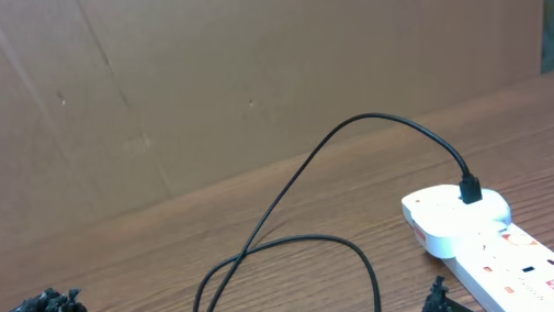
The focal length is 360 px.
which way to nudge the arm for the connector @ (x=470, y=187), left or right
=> right
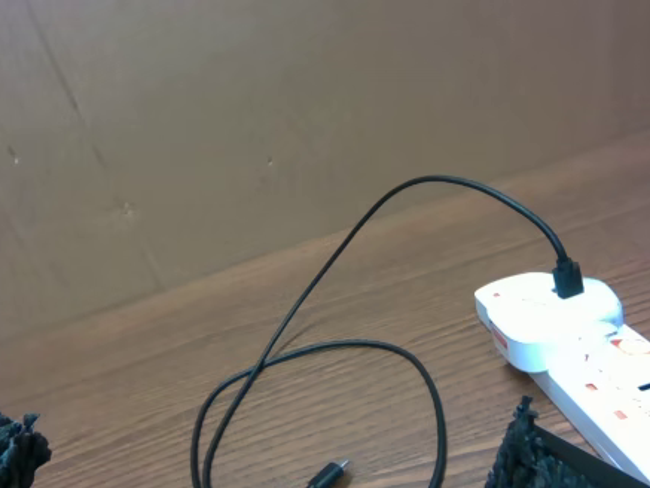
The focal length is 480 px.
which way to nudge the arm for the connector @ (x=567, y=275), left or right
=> right
